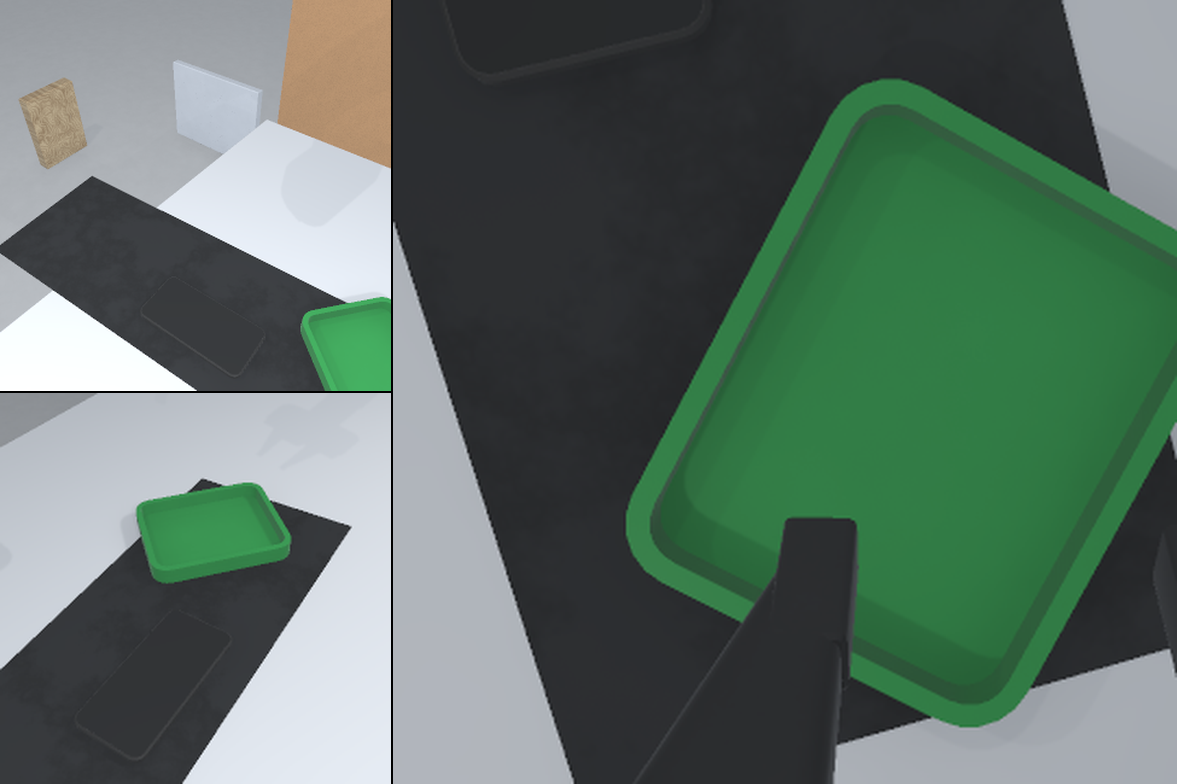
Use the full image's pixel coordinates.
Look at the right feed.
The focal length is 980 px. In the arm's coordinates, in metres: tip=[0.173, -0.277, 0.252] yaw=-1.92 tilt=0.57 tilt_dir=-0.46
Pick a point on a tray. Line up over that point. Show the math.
Tray: pixel (934, 397)
Where the gripper would land: (902, 392)
Error right in the image ≈ 0.010 m
Error up in the image ≈ -0.002 m
Image right, in the arm's axes = (cos(yaw), sin(yaw)) = (cos(-1.92), sin(-1.92)) = (-0.342, -0.940)
Image up, in the arm's axes = (-sin(yaw), cos(yaw)) = (0.940, -0.342)
Move = error right × image right + error up × image up = 0.010 × (-0.342, -0.940) + (-0.002) × (0.940, -0.342) = (-0.005, -0.009) m
Goal = tip + move = (0.173, -0.277) + (-0.005, -0.009) = (0.168, -0.286) m
Distance to move = √((-0.005)² + (-0.009)²) = 0.010 m
Lined up to begin with (within 0.02 m)? 0.010 < 0.02, so yes
